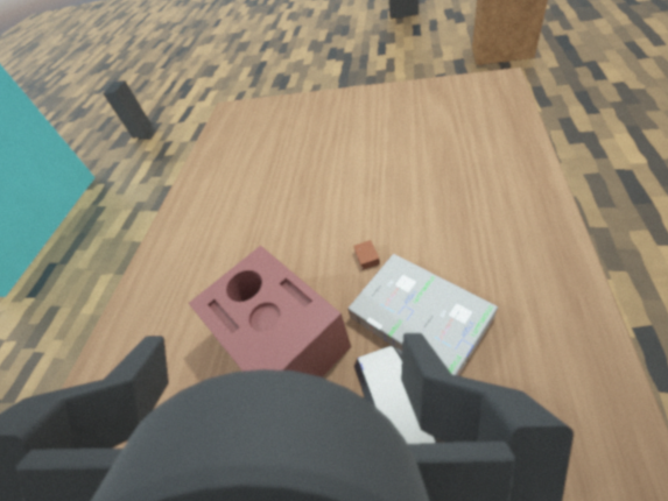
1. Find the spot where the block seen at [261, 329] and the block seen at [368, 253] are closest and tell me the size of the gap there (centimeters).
6.7
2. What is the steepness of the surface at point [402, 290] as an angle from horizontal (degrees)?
0
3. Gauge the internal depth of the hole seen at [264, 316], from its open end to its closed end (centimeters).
0.5
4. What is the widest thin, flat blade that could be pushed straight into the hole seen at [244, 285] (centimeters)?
3.3
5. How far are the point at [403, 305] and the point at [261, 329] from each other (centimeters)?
12.7
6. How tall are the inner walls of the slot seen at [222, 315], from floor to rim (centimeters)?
0.5
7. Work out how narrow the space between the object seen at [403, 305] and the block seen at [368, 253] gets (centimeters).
1.2
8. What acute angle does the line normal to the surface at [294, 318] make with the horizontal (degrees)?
90
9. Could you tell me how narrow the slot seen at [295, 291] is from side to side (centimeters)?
0.9
